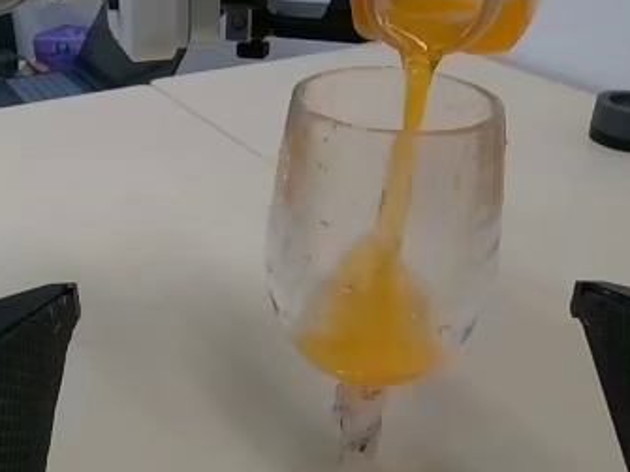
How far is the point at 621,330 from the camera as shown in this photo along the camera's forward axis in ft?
0.311

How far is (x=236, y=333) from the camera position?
0.382m

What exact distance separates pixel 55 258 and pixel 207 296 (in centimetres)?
10.2

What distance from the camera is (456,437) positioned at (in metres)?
0.326

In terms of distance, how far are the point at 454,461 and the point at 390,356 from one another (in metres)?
0.121

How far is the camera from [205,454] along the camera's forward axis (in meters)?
0.309

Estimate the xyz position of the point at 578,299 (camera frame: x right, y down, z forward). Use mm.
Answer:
(37, 9, 107)

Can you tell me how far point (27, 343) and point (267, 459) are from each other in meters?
0.243

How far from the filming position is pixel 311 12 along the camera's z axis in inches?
10.16

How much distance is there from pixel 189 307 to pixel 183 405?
0.076 meters

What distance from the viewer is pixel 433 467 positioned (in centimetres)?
31.0

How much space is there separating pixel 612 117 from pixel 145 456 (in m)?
0.490

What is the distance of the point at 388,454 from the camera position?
0.315 m

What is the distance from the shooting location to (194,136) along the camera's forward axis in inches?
24.95

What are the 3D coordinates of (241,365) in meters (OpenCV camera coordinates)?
(-0.036, 0.064, 0.361)

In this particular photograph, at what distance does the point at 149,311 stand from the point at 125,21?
193 millimetres

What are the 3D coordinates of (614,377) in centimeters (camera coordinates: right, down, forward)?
(3.8, 1.8, 9.7)

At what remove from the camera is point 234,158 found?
1.936 feet
